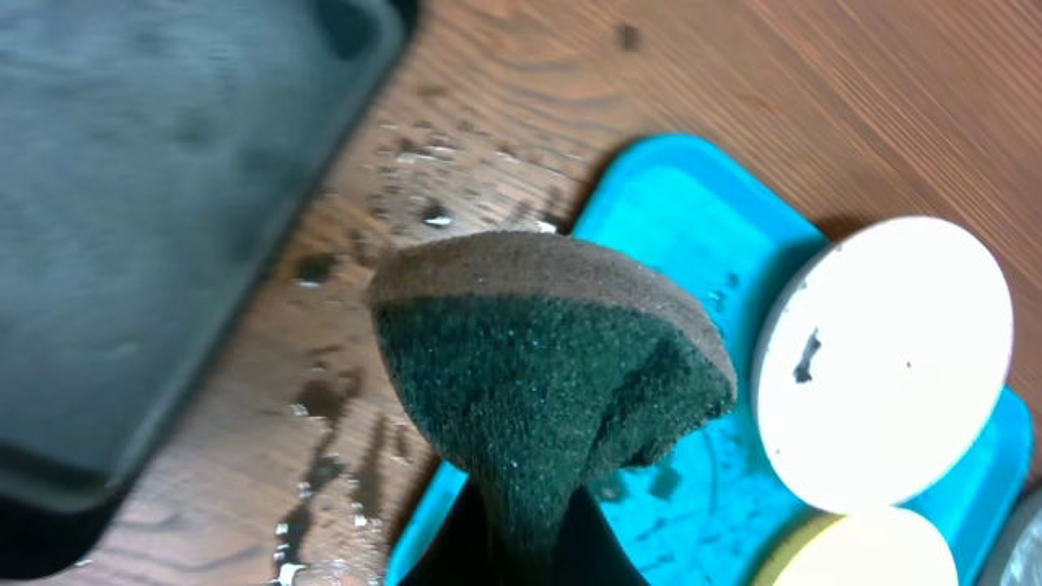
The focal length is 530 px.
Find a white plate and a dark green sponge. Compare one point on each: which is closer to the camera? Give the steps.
White plate: at (881, 363), depth ≈ 33.6 cm
Dark green sponge: at (556, 357), depth ≈ 7.2 cm
Compare the depths: 7.2 < 33.6
Answer: dark green sponge
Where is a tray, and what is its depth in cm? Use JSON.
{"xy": [681, 210], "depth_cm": 29.1}
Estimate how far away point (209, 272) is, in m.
0.223
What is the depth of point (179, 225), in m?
0.217
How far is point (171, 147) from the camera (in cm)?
21.3
